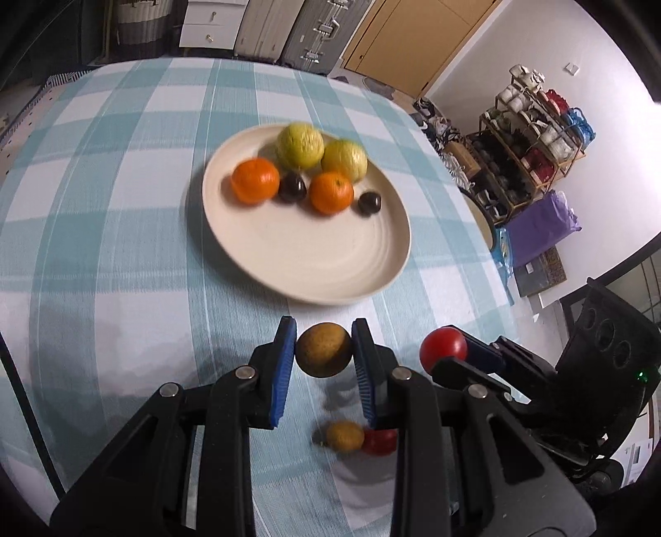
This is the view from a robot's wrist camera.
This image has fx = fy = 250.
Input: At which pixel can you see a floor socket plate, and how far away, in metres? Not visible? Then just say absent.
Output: absent
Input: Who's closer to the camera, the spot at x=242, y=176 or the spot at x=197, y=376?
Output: The spot at x=197, y=376.
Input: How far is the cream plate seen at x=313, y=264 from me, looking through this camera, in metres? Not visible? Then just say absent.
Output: 0.217 m.
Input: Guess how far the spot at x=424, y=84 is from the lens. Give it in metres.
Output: 2.293 m.
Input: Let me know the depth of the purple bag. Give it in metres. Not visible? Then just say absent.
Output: 1.134 m.
